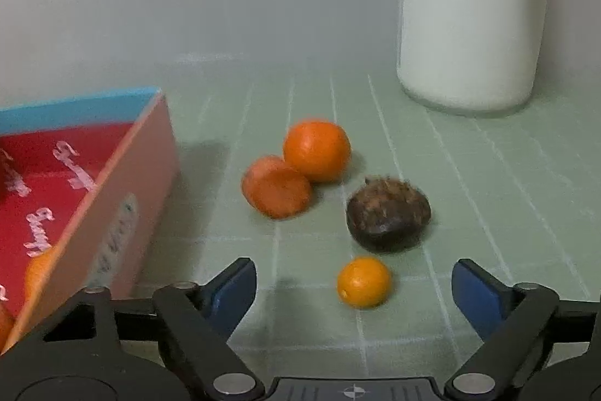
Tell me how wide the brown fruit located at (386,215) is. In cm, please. 4 cm
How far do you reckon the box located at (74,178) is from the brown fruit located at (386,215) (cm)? 22 cm
